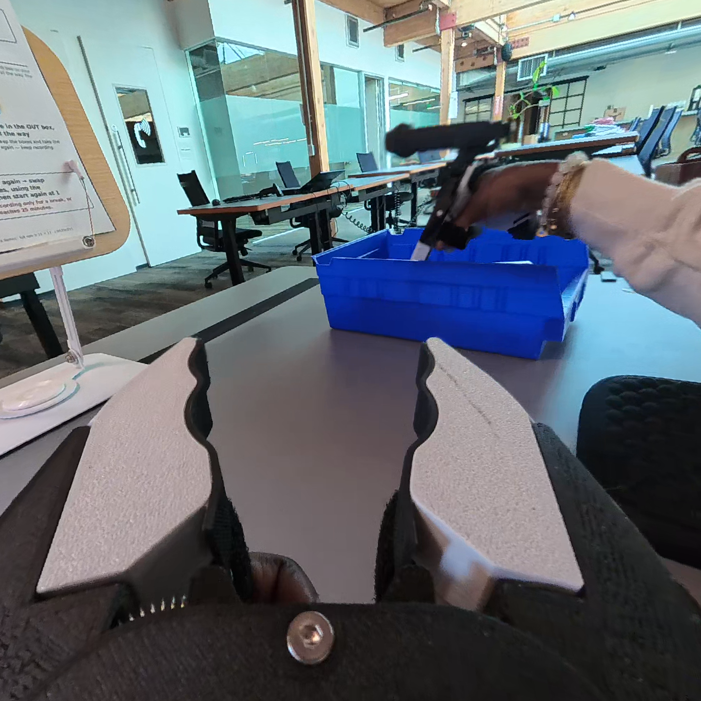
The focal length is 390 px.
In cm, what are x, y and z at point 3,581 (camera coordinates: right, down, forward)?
(-5.3, 3.5, 5.3)

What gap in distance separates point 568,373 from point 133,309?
354.0 cm

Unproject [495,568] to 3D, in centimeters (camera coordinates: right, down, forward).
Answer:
(2.2, 3.4, 6.1)

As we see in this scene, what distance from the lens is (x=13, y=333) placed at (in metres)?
2.906

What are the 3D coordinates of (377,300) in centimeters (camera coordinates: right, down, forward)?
(2.9, -5.8, 49.0)

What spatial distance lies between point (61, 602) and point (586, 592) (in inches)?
3.03

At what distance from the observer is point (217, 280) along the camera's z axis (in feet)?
12.666

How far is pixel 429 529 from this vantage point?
0.222 ft

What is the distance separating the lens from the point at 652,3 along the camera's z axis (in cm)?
557.8

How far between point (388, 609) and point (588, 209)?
1.310 feet

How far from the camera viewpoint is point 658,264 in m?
0.337

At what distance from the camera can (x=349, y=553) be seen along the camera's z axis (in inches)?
8.74

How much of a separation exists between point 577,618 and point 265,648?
43 millimetres

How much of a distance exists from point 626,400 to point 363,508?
0.714ft

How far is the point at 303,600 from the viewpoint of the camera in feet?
0.622

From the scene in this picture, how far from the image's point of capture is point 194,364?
10.7cm

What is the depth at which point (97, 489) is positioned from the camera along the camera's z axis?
0.223ft
